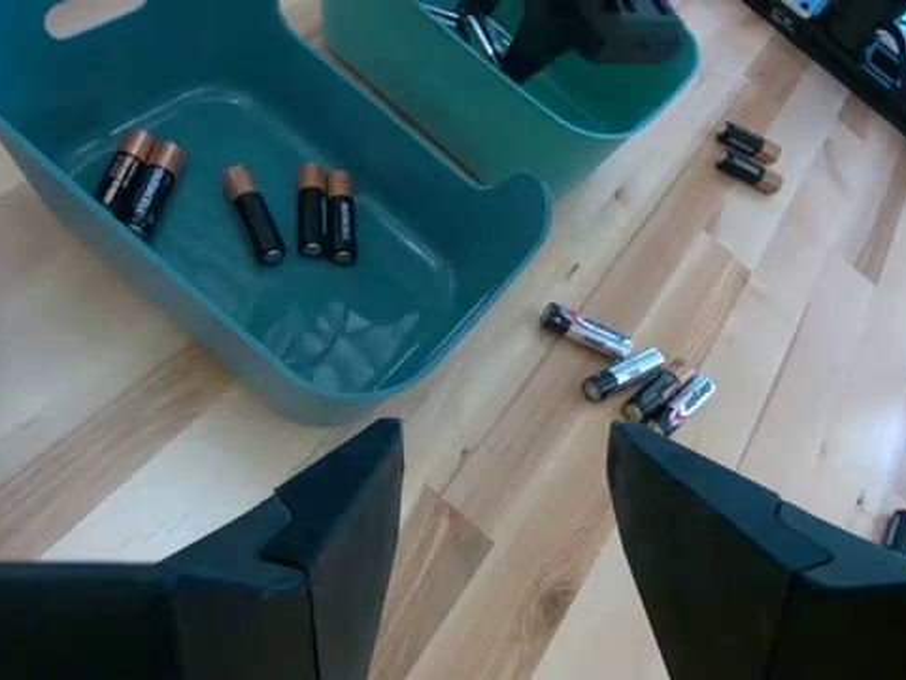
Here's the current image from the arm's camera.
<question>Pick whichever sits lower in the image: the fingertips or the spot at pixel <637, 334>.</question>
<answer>the fingertips</answer>
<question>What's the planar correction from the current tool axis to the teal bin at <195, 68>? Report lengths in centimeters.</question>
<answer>13.9 centimeters to the left and 8.2 centimeters up</answer>
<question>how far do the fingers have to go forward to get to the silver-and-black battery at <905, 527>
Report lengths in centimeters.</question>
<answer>19.0 centimeters</answer>
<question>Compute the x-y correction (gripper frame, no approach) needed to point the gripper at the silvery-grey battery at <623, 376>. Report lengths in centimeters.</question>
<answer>7.7 centimeters to the right and 6.8 centimeters down</answer>
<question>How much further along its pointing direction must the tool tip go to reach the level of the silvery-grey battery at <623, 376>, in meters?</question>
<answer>0.196 meters</answer>
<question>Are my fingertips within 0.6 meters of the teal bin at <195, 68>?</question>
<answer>yes</answer>
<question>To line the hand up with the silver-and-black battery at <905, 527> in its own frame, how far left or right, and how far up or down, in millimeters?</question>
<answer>243 millimeters to the right and 157 millimeters down</answer>
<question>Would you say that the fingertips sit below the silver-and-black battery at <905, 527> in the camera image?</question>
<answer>no</answer>
